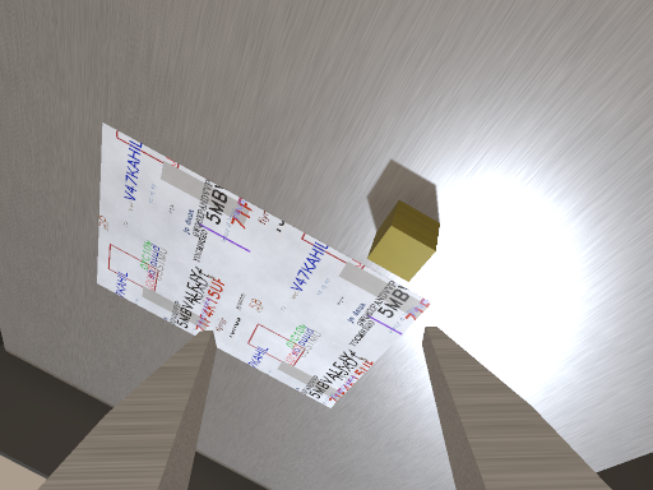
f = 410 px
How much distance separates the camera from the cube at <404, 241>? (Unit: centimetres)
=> 26.1
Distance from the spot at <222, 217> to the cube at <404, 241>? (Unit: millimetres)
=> 160
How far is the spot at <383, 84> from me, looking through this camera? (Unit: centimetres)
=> 24.1
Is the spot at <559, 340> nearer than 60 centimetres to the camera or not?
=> Yes.
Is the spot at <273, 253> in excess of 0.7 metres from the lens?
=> No.
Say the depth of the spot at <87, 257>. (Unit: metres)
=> 0.431
